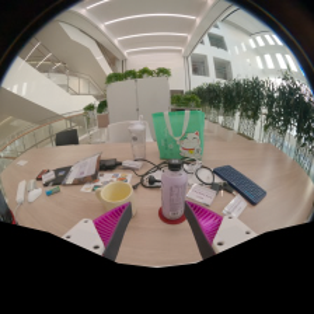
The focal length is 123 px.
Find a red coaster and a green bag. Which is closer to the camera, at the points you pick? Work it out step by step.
Red coaster: at (171, 222), depth ≈ 30.5 cm
Green bag: at (178, 135), depth ≈ 59.6 cm
Compare the depths: 30.5 < 59.6
Closer: red coaster
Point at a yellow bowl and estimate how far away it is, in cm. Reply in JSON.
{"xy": [117, 191], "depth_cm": 35.5}
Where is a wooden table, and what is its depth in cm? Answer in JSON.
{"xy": [154, 241], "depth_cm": 24.9}
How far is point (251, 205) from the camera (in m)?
0.304
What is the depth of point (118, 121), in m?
2.943
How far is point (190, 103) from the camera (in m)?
2.683
